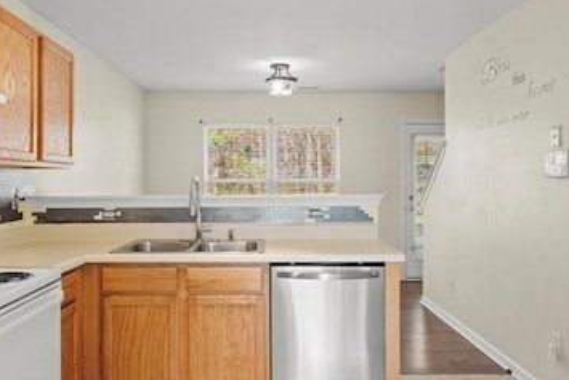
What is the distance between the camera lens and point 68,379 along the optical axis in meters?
2.66

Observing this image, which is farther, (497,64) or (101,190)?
(101,190)

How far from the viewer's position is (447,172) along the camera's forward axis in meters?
4.91

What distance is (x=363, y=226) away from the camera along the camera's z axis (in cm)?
345

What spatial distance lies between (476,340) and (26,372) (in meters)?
3.24

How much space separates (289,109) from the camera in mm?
7102

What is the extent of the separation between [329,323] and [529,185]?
155cm

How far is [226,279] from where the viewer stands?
9.41ft

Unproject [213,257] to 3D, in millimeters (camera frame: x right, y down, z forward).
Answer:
(-369, 348, 2853)

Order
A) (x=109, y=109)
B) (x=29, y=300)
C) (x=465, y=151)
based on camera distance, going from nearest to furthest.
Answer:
(x=29, y=300) < (x=465, y=151) < (x=109, y=109)

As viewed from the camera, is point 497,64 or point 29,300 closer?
point 29,300

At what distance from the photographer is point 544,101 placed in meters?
3.21

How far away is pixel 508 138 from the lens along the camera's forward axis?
3682 mm

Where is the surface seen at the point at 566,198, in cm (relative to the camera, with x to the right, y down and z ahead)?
(150, 4, 298)

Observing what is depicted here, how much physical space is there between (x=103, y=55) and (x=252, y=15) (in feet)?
6.07

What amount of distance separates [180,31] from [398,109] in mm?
3768

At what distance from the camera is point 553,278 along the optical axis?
313 centimetres

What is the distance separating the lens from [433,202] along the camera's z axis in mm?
5266

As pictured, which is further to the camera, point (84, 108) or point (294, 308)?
point (84, 108)

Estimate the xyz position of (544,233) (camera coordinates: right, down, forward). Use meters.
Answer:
(1.49, 0.25, 3.23)

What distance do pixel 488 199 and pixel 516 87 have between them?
87cm

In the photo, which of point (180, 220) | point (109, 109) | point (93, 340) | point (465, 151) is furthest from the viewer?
point (109, 109)

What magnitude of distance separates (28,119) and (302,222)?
1.69m
